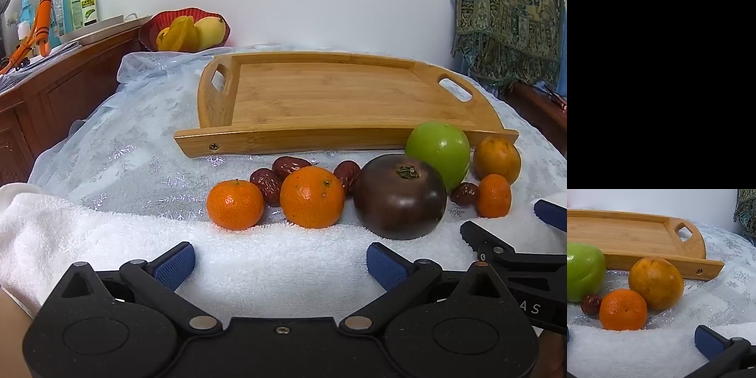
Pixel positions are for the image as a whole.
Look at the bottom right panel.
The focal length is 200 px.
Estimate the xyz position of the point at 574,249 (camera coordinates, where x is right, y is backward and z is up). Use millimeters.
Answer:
(-79, -169, 32)

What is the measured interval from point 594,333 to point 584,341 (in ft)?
0.035

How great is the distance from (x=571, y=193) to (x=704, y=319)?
74.5 centimetres

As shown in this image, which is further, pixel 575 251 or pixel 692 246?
pixel 692 246

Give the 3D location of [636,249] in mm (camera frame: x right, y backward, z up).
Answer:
(-35, -282, 49)

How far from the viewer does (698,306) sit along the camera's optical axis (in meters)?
0.206

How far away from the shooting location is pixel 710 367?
2.75 inches

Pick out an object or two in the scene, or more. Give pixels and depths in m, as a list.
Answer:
- glittery cloth [753, 282]: 0.277 m
- green apple [577, 271]: 0.161 m
- yellow-orange fruit [656, 283]: 0.167 m
- empty bamboo tray [590, 233]: 0.317 m

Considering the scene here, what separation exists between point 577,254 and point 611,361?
98mm

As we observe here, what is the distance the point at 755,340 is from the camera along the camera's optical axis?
0.482ft

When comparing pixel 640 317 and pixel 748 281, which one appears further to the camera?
pixel 748 281

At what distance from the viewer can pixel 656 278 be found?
16.7 cm

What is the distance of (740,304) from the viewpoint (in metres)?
0.223

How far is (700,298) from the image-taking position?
0.716 ft

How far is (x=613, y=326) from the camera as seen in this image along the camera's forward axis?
0.149m

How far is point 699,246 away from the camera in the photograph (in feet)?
0.877

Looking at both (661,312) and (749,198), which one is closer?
(661,312)

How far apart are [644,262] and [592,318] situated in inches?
2.68
